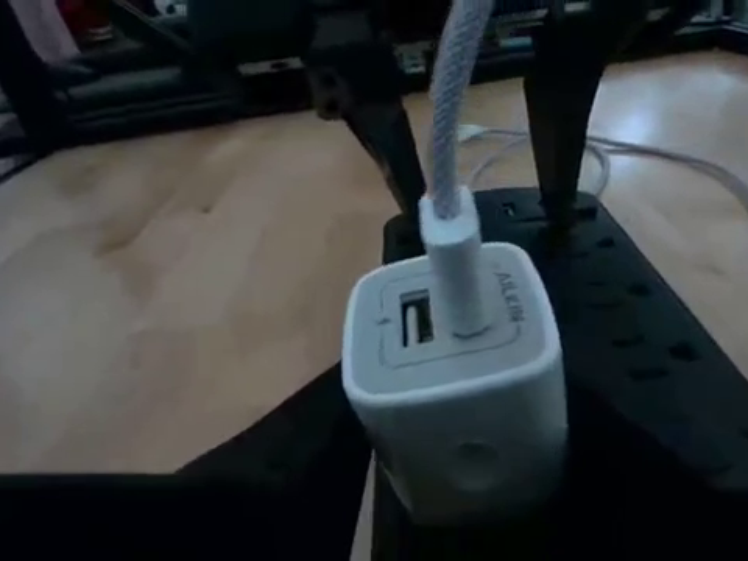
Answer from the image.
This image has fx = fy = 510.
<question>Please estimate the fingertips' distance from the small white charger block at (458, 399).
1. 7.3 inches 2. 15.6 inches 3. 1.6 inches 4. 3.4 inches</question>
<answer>3</answer>
